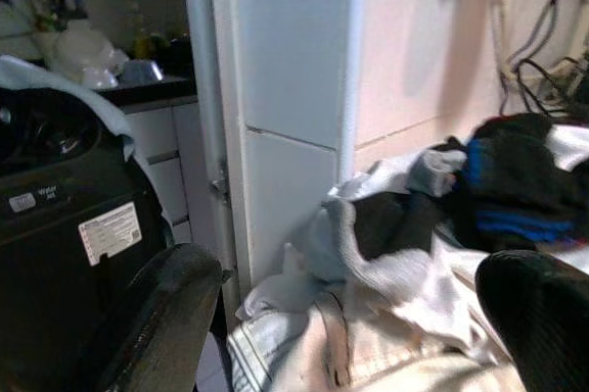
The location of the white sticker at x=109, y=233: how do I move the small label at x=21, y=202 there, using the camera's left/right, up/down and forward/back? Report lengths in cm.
4.1 cm right, then 2.6 cm down, then 7.3 cm forward
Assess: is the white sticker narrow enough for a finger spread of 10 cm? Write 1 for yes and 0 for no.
1
